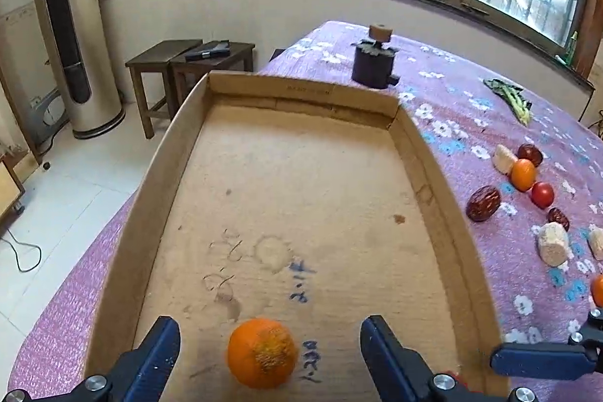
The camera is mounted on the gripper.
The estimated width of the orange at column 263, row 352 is 3.2 cm.
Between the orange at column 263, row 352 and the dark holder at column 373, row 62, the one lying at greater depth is the dark holder.
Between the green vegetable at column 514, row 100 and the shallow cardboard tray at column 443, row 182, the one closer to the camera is the shallow cardboard tray.
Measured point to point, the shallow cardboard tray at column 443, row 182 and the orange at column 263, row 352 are 18.5 cm apart.
